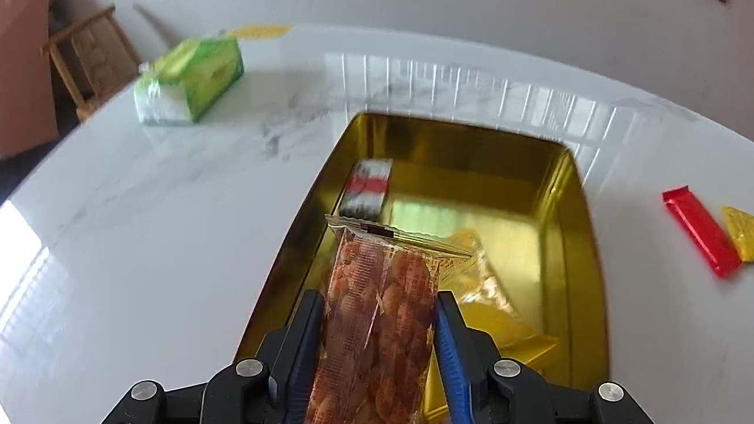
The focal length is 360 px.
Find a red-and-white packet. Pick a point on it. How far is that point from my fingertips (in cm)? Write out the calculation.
Where the fingertips would meet: at (374, 299), depth: about 13.1 cm
Red-and-white packet: at (368, 188), depth: about 22.9 cm
Ahead = object depth - fingertip depth = 22.9 - 13.1 = 9.8 cm
Right of the fingertips: about -0.4 cm
Down from the fingertips: about -4.6 cm
Total distance = sqrt(ahead^2 + right^2 + down^2) = sqrt(9.8^2 + (-0.4)^2 + (-4.6)^2) = 10.8 cm
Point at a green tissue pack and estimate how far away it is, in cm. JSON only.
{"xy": [195, 82], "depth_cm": 35.6}
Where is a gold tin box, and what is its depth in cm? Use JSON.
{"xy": [577, 220], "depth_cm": 21.4}
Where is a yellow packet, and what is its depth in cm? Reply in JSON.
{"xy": [497, 307], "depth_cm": 16.2}
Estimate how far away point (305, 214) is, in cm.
20.8
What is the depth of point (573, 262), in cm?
21.0
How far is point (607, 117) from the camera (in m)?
0.379
